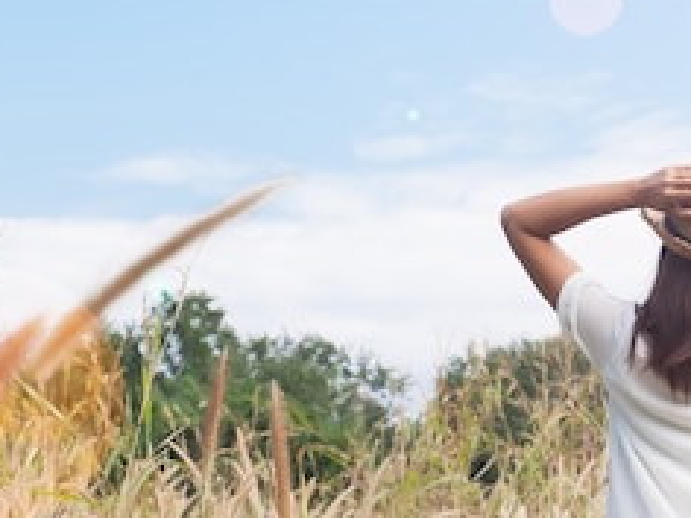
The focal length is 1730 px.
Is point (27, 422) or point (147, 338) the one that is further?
point (27, 422)

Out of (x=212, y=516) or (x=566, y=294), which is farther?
(x=212, y=516)

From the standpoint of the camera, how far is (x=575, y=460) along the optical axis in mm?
6472

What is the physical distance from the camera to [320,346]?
17.1 metres

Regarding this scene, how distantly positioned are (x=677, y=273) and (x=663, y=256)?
89mm

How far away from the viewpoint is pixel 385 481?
5.82m

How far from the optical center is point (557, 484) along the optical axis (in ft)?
19.5

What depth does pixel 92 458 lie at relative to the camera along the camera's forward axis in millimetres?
5443

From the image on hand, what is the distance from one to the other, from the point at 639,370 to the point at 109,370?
163 centimetres

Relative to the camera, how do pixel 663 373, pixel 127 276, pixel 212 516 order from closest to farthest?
pixel 127 276, pixel 663 373, pixel 212 516

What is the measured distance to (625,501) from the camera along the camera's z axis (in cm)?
382

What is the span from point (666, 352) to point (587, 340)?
286 mm

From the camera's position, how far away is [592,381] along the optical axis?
6.85m

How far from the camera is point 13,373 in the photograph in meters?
1.37

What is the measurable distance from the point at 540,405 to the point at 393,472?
2.88ft

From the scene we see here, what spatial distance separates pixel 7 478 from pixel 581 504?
1.88 metres

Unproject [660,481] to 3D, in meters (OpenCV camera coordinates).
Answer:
(0.68, 0.48, 3.77)

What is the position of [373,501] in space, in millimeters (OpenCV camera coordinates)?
(84, 717, 5206)

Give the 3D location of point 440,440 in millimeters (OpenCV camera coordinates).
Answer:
(326, 617, 5974)

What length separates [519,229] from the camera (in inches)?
171

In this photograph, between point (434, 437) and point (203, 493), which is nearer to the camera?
point (203, 493)

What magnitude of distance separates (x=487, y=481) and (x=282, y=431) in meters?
6.32

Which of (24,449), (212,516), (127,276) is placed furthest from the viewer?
(24,449)
